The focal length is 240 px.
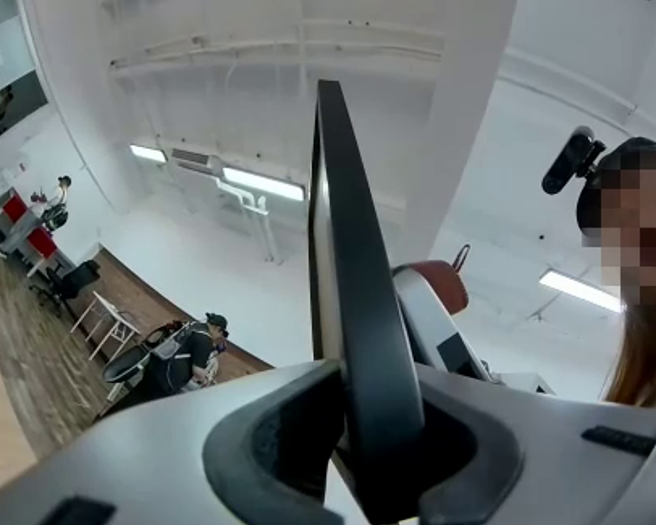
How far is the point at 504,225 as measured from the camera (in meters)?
2.403

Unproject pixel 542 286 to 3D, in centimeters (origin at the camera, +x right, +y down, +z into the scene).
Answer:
(291.4, 38.4, 264.9)

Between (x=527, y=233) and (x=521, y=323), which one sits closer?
(x=527, y=233)

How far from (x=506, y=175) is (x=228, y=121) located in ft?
11.425

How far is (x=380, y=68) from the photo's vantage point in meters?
1.756

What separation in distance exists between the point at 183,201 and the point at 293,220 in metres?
2.529

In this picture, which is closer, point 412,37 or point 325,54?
point 412,37

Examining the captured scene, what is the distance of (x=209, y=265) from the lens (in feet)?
12.653

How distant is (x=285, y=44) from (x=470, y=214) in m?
2.718

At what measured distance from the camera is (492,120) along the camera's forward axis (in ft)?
5.715

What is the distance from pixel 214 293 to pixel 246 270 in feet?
1.973

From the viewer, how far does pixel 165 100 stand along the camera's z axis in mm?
3158

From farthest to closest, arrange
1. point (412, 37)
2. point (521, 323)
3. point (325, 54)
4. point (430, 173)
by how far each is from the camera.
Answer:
point (521, 323) > point (325, 54) > point (412, 37) > point (430, 173)

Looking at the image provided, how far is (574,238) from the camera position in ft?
6.686

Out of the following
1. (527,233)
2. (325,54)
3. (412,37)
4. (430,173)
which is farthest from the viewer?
(527,233)

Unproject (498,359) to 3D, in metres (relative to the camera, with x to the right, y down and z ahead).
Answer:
(2.412, 1.448, 2.942)

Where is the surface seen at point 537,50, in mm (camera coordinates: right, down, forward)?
(1602, -1650, 1103)

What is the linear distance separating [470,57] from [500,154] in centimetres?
179.6

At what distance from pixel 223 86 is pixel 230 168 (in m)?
1.108

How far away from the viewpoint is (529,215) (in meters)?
2.182

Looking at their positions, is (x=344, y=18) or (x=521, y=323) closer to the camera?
(x=344, y=18)

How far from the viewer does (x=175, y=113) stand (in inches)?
129.38

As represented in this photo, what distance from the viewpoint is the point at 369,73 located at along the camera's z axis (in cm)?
183.1
